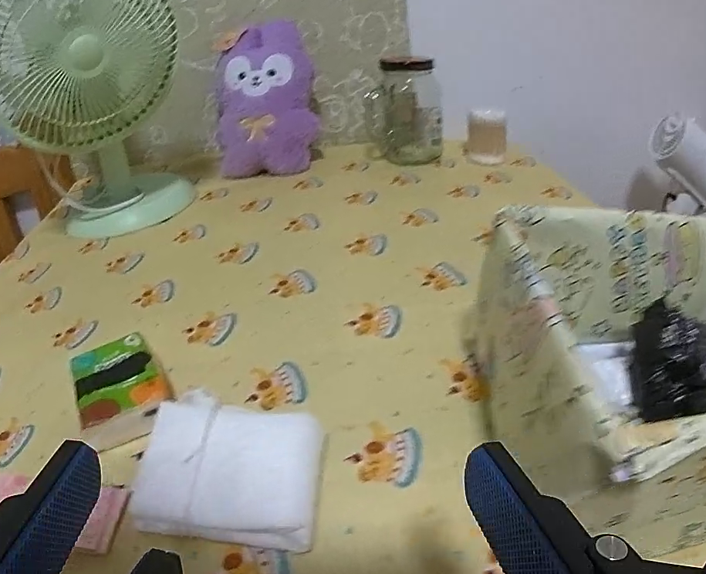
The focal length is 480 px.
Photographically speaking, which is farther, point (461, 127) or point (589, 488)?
point (461, 127)

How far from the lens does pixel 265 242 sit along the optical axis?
17.47 inches

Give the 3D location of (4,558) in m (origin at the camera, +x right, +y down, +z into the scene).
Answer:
(-0.057, 0.046, 0.054)

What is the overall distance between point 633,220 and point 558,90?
0.57 metres

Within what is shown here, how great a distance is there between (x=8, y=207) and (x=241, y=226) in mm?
519

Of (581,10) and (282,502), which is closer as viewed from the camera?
(282,502)

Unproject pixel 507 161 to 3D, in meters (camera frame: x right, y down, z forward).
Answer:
(0.221, -0.177, 0.633)

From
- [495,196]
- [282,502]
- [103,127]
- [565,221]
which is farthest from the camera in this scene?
[495,196]

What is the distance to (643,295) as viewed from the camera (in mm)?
254

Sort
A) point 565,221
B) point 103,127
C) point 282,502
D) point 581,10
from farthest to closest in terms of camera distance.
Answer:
point 581,10 → point 103,127 → point 565,221 → point 282,502

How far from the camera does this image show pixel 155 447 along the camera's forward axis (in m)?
0.21

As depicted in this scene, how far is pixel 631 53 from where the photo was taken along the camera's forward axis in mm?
659

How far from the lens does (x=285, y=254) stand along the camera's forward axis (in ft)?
1.38

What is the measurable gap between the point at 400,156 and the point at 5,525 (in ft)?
2.00

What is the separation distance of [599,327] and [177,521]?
257 mm

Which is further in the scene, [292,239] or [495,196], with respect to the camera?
[495,196]

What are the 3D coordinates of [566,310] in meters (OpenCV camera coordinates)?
(0.127, 0.012, 0.261)

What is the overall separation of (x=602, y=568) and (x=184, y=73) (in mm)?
727

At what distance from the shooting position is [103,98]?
39.1cm

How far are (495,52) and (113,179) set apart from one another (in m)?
0.58

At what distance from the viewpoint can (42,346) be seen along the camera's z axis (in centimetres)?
31.6

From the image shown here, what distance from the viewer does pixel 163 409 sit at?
226 mm

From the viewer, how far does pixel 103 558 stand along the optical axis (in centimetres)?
17.2
